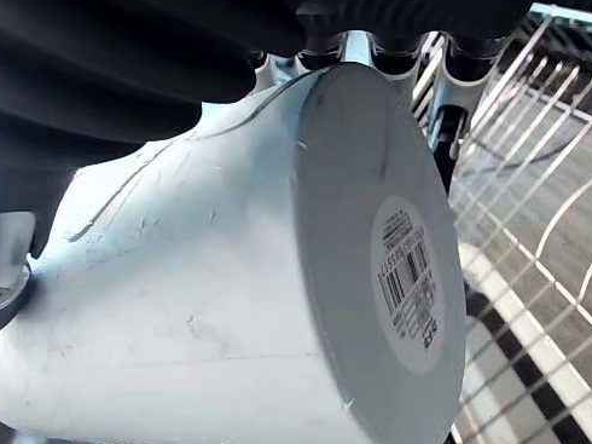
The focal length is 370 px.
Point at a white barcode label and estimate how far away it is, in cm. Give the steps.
Position in the image: (411, 312)
Opposite edges: (392, 196), (421, 372)
Span in pixels = sqrt((421 - 392)^2 + (372 - 196)^2) = 178 px
True span ≈ 4.6 cm
Depth = focal length * true span / span in pixels = 370 * 4.6 / 178 = 9.6 cm
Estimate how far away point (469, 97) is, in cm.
14.5
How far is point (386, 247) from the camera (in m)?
0.09
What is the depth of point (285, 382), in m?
0.07
